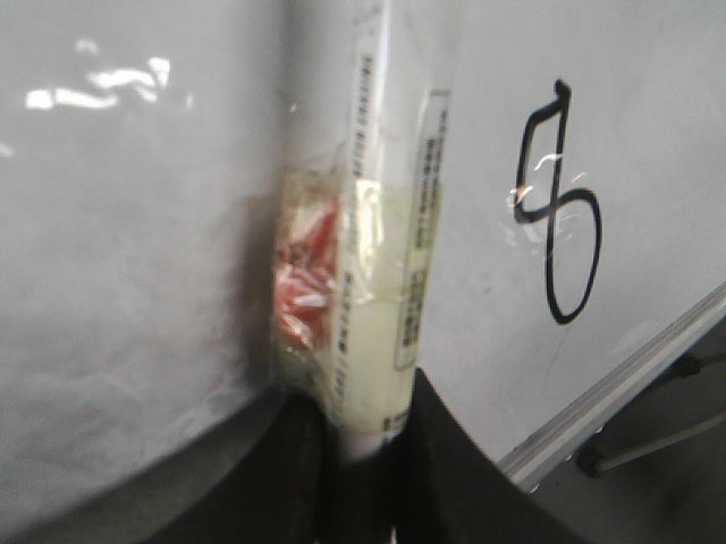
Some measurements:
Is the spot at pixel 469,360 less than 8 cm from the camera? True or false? False
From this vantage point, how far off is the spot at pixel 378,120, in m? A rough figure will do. 0.08 m
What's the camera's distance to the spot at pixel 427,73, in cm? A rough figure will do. 8 cm
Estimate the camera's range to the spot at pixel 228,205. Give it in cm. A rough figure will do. 10 cm
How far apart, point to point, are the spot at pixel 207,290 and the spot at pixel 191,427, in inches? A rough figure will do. 1 in
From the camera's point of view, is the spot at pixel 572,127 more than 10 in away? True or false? False
